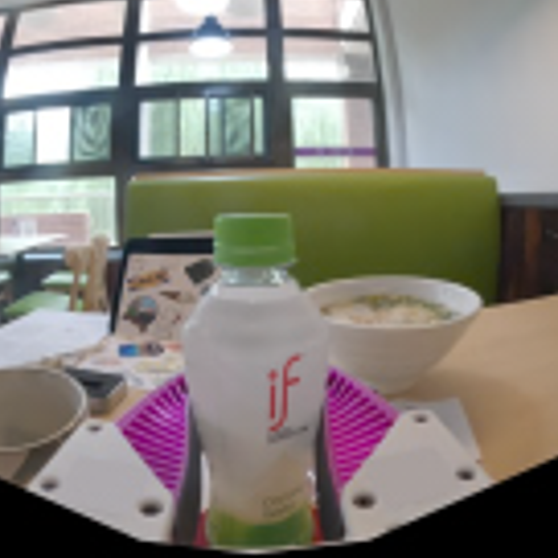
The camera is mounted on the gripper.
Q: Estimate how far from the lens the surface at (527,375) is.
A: around 33 cm
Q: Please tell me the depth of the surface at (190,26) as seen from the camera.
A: around 259 cm
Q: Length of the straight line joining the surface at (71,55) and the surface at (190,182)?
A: around 270 cm
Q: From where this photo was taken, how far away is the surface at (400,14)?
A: around 216 cm
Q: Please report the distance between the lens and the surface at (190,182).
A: around 108 cm
